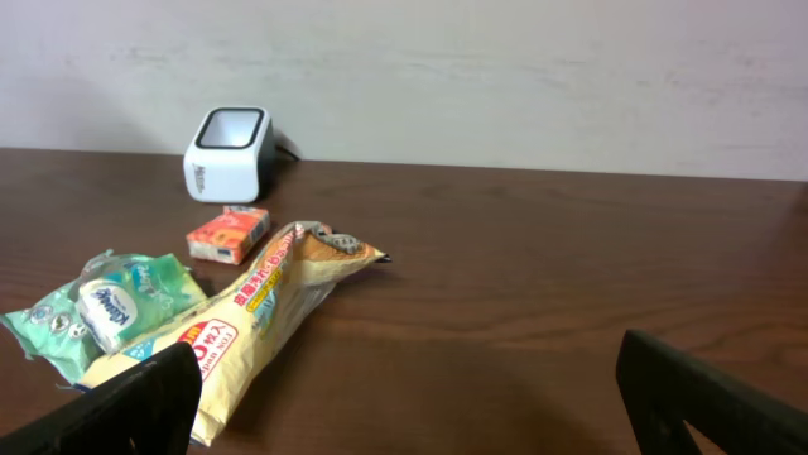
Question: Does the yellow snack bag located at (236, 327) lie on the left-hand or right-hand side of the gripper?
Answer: left

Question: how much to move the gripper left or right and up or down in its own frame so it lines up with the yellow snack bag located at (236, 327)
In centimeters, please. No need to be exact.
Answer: left: 9 cm; down: 8 cm

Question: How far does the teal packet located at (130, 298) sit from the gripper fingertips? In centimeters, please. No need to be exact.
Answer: 27 cm

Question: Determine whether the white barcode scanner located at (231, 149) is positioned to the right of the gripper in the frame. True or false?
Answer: false

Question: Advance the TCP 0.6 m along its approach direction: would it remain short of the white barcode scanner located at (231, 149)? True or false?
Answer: false

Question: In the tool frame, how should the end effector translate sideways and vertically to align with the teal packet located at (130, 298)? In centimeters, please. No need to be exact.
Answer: left: 19 cm; down: 9 cm

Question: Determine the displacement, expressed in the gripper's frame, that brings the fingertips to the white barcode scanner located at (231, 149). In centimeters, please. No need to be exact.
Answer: left: 20 cm; down: 5 cm; forward: 40 cm

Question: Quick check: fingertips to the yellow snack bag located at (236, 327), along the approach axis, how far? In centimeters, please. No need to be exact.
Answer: 12 cm

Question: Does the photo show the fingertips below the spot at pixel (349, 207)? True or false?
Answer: true

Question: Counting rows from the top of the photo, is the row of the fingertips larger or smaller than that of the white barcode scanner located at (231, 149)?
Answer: larger

